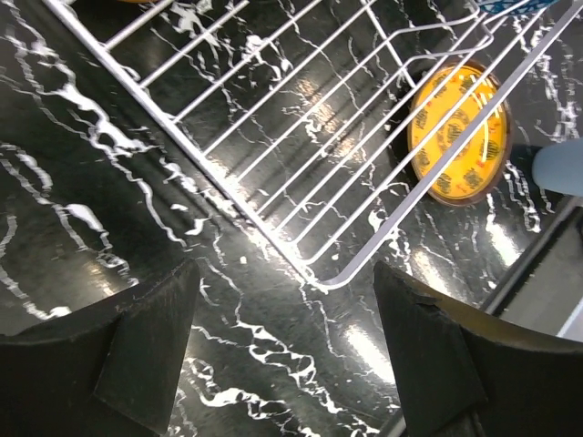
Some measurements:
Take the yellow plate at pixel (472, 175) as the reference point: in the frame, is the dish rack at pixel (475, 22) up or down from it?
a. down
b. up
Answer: b. up
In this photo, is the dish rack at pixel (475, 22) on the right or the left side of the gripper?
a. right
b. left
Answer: a. right
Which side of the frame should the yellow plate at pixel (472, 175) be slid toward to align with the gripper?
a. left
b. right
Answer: a. left
